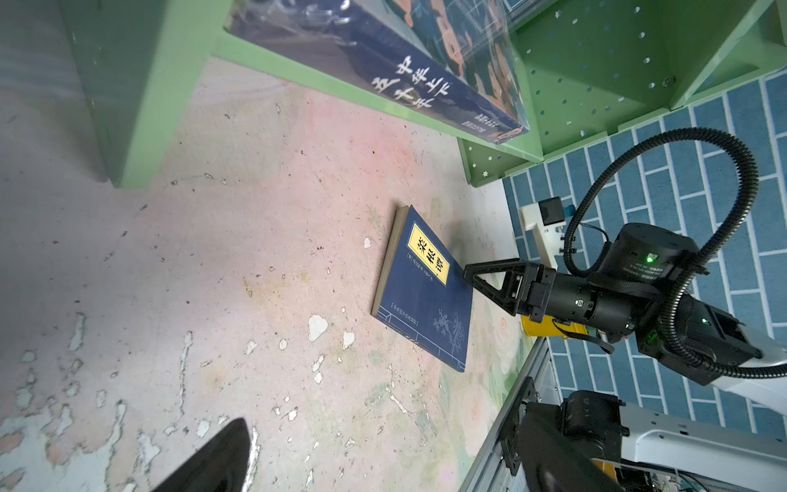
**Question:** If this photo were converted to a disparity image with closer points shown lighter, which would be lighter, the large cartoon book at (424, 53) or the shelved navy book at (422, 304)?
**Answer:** the large cartoon book

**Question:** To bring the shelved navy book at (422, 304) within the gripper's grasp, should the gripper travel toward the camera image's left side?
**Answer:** no

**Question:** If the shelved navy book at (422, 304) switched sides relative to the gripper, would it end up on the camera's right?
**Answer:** no

